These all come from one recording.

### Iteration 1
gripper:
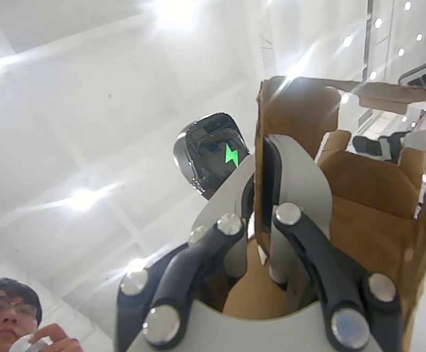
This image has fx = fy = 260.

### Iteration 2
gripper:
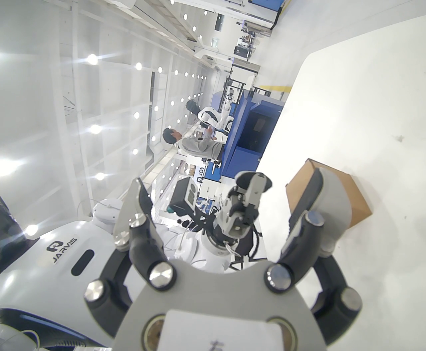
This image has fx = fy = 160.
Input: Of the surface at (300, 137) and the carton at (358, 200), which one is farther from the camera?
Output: The surface at (300, 137).
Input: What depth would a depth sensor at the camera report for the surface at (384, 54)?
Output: ~26.0 centimetres.
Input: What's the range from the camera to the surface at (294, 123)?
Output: ~53.0 centimetres.
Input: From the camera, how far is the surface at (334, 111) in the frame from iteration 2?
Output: ~36.0 centimetres.
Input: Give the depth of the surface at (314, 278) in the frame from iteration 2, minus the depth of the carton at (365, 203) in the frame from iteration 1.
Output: 13.2 centimetres.
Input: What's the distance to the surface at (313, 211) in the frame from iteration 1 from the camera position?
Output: ~9.3 centimetres.
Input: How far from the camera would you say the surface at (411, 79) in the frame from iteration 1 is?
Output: ~27.9 centimetres.
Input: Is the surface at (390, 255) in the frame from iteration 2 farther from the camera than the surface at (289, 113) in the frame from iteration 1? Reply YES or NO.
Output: YES.
